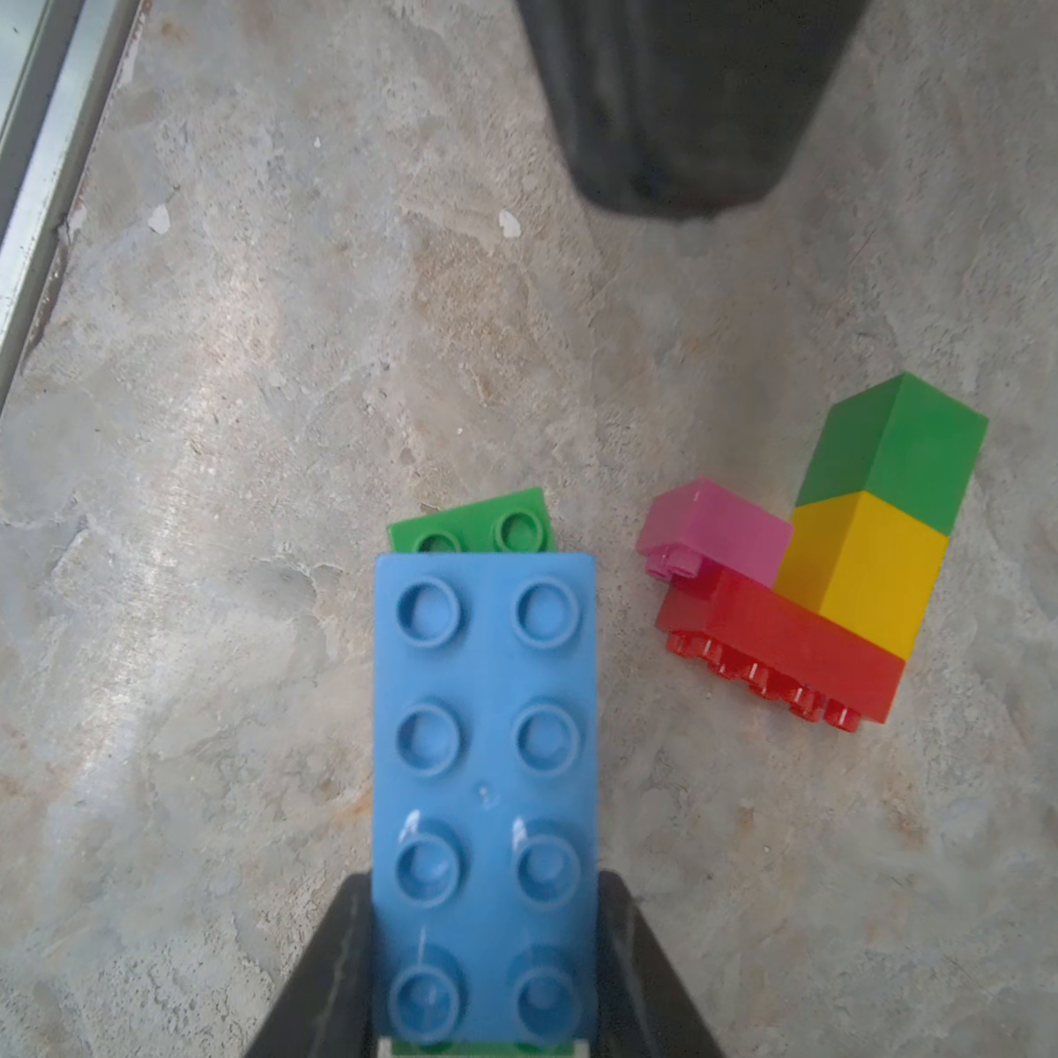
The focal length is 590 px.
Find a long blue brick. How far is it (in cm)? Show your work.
Location: (487, 779)
Endpoints: (374, 800), (596, 800)
Span in the image = 596 − 374 = 222 px
True span ≈ 3.1 cm
Depth = focal length × true span / span in the image = 590 × 3.1 / 222 = 8.2 cm
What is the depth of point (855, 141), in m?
0.235
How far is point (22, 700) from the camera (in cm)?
17.4
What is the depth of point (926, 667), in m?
0.221
